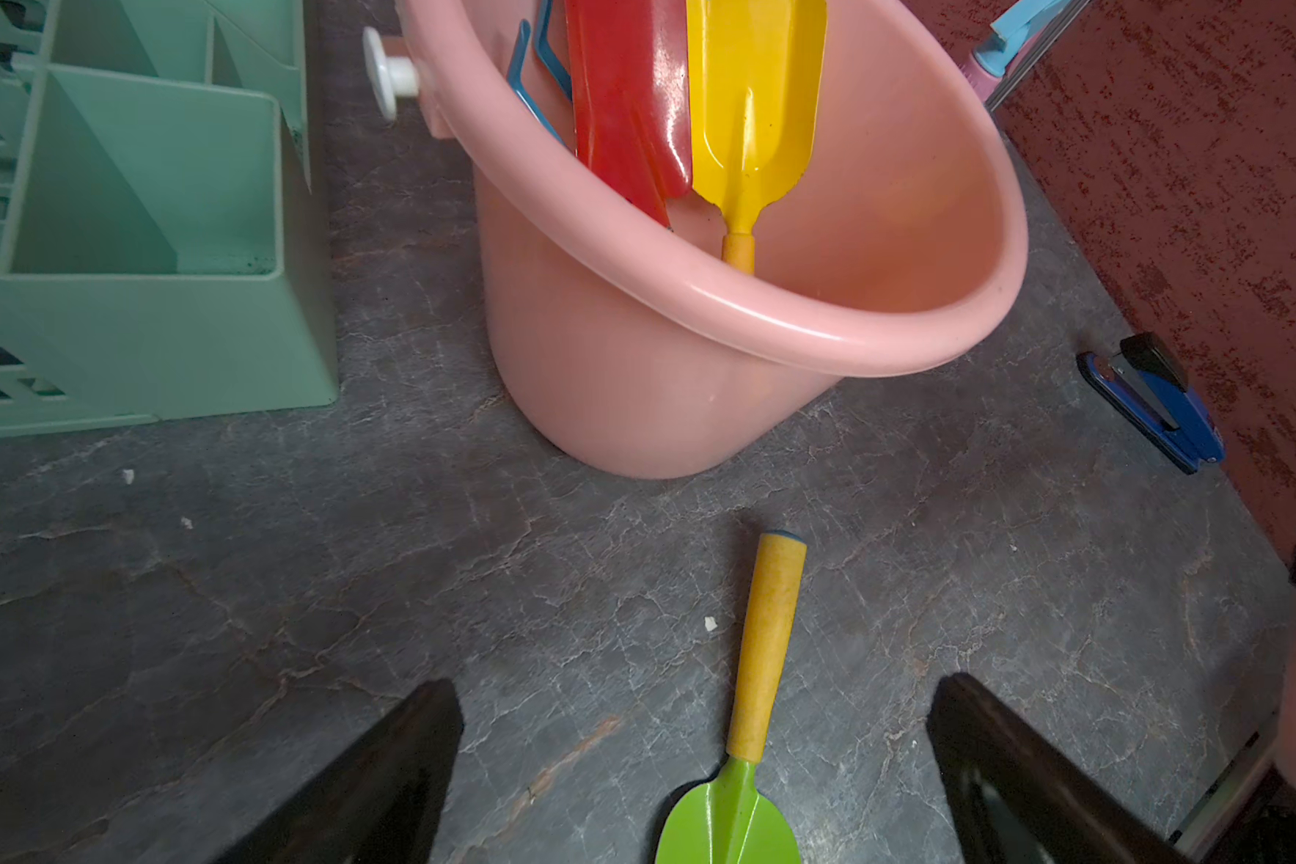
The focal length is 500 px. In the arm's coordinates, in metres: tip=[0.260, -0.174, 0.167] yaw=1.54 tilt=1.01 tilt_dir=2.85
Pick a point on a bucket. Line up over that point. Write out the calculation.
Bucket: pixel (659, 355)
Where the gripper would land: (563, 702)
Error right in the picture ≈ -0.004 m
Error up in the picture ≈ 0.088 m
Picture right, in the arm's axes = (cos(yaw), sin(yaw)) = (cos(1.54), sin(1.54)) = (0.031, 1.000)
Picture up, in the arm's axes = (-sin(yaw), cos(yaw)) = (-1.000, 0.031)
Move = error right · picture right + error up · picture up = -0.004 · (0.031, 1.000) + 0.088 · (-1.000, 0.031) = (-0.088, -0.001) m
New position = tip + move = (0.260, -0.174) + (-0.088, -0.001) = (0.172, -0.175) m
Length of the move = √((-0.088)² + (-0.001)²) = 0.088 m
Lined up to begin with (within 0.02 m)? 0.088 ≥ 0.02, so no
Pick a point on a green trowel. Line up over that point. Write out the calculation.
Green trowel: pixel (727, 825)
Where the gripper would land: (563, 702)
Error right in the picture ≈ 0.078 m
Error up in the picture ≈ -0.047 m
Picture right, in the arm's axes = (cos(yaw), sin(yaw)) = (cos(1.54), sin(1.54)) = (0.031, 1.000)
Picture up, in the arm's axes = (-sin(yaw), cos(yaw)) = (-1.000, 0.031)
Move = error right · picture right + error up · picture up = 0.078 · (0.031, 1.000) + (-0.047) · (-1.000, 0.031) = (0.049, 0.077) m
New position = tip + move = (0.260, -0.174) + (0.049, 0.077) = (0.309, -0.097) m
Length of the move = √(0.049² + 0.077²) = 0.091 m
Lined up to begin with (within 0.02 m)? 0.091 ≥ 0.02, so no
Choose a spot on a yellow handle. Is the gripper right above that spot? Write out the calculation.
Yellow handle: pixel (782, 547)
Where the gripper would land: (563, 702)
Error right in the picture ≈ 0.097 m
Error up in the picture ≈ 0.066 m
Picture right, in the arm's axes = (cos(yaw), sin(yaw)) = (cos(1.54), sin(1.54)) = (0.031, 1.000)
Picture up, in the arm's axes = (-sin(yaw), cos(yaw)) = (-1.000, 0.031)
Move = error right · picture right + error up · picture up = 0.097 · (0.031, 1.000) + 0.066 · (-1.000, 0.031) = (-0.063, 0.099) m
New position = tip + move = (0.260, -0.174) + (-0.063, 0.099) = (0.197, -0.075) m
Length of the move = √((-0.063)² + 0.099²) = 0.117 m
Lined up (within 0.02 m)? 0.117 ≥ 0.02, so no
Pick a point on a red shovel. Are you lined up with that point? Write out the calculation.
Red shovel: pixel (625, 22)
Where the gripper would land: (563, 702)
Error right in the picture ≈ -0.027 m, after correcting for the viewing angle (in raw pixels, the point is right of the landing spot)
Error up in the picture ≈ 0.230 m
Picture right, in the arm's axes = (cos(yaw), sin(yaw)) = (cos(1.54), sin(1.54)) = (0.031, 1.000)
Picture up, in the arm's axes = (-sin(yaw), cos(yaw)) = (-1.000, 0.031)
Move = error right · picture right + error up · picture up = -0.027 · (0.031, 1.000) + 0.230 · (-1.000, 0.031) = (-0.231, -0.020) m
New position = tip + move = (0.260, -0.174) + (-0.231, -0.020) = (0.029, -0.194) m
Length of the move = √((-0.231)² + (-0.020)²) = 0.232 m
Lined up (within 0.02 m)? 0.232 ≥ 0.02, so no
